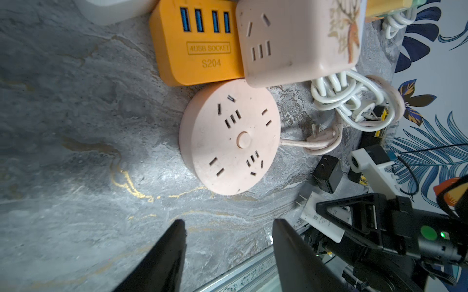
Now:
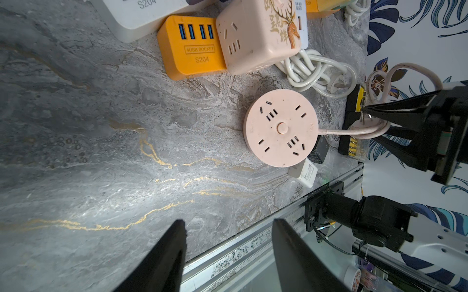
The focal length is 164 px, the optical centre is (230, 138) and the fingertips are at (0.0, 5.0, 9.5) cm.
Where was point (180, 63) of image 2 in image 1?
[178, 68]
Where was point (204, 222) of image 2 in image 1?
[189, 263]
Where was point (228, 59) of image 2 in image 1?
[249, 67]
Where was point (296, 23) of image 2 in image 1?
[358, 23]
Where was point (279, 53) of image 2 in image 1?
[332, 69]
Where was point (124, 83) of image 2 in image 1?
[92, 85]
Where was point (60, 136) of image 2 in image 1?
out of view
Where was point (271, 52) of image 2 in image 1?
[323, 68]
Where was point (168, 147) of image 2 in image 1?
[150, 175]
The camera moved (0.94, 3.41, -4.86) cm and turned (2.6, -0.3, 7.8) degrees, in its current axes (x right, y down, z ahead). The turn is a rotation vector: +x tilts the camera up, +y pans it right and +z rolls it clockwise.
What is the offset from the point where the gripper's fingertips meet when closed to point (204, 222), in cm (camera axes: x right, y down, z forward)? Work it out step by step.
Same point in image 1: (189, 263)
Lens distortion: small
With the camera's turn undone = (189, 263) rotated by (-2.6, 0.3, -7.8) degrees = (207, 280)
Parallax in y = 280 - 222 = 58 px
Pixels from centre = 280 - 138 = 142 px
Depth = (focal length × move down - pixels from centre × move ahead) / parallax = (164 × 3.41 - 142 × (-4.86)) / 58 = (559.24 - (-690.12)) / 58 = 1249.36 / 58 = 21.5 cm
Right of the camera ≈ -3.4 cm
Down from the camera ≈ 10.4 cm
Offset = (right, down, depth) - fingertips = (-3.4, 10.4, 21.5) - (0.0, 5.0, 9.5) = (-3.4, 5.4, 12.0) cm
Between the fingers? no
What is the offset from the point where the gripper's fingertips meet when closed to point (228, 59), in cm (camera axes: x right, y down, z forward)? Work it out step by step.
Same point in image 1: (249, 67)
Lens distortion: small, but non-square pixels can throw off triangulation
Depth ≈ 16.7 cm
Right of the camera ≈ -0.2 cm
Down from the camera ≈ -7.5 cm
Offset = (right, down, depth) - fingertips = (-0.2, -7.5, 16.7) - (0.0, 5.0, 9.5) = (-0.2, -12.5, 7.2) cm
Between the fingers? no
